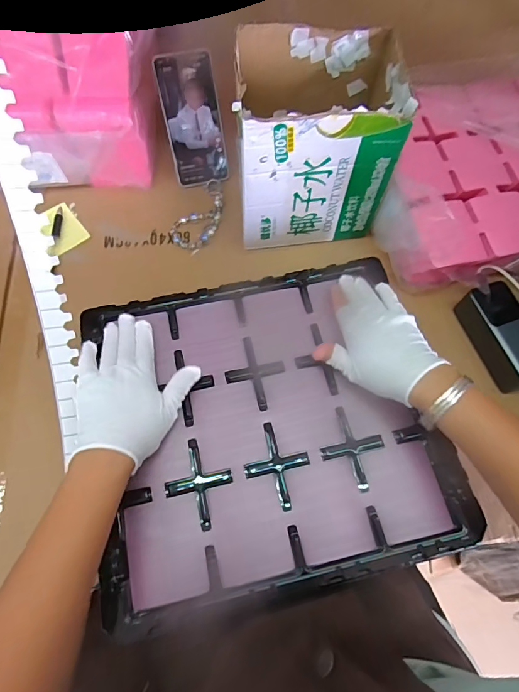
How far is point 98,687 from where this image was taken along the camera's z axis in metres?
0.47

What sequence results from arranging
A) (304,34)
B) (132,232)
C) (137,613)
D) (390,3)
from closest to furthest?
(137,613) → (304,34) → (132,232) → (390,3)

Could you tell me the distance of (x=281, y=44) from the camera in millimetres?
464

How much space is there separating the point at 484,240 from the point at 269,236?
27.6 cm

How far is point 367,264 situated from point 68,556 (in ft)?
1.44

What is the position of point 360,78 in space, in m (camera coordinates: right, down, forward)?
(0.127, -0.336, 0.517)

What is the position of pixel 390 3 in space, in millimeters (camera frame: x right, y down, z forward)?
(267, -700, 840)

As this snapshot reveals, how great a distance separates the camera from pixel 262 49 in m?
0.47

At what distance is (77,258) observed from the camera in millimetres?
566

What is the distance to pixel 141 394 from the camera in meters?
0.42

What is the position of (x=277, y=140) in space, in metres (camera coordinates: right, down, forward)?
(0.019, -0.213, 0.426)

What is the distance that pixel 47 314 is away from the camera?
1.397 ft

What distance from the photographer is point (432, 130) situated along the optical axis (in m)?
0.59

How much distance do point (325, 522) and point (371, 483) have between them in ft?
0.21

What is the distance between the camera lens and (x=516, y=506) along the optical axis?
365 mm

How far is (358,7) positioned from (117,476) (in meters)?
1.00

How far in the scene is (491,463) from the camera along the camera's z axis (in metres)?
0.37

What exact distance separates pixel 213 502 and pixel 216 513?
1.0 centimetres

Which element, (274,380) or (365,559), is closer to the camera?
(365,559)

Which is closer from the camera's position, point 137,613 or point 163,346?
point 137,613

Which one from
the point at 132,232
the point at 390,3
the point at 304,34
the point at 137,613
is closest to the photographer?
the point at 137,613

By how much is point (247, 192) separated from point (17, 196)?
240mm

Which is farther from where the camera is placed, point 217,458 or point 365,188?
point 365,188
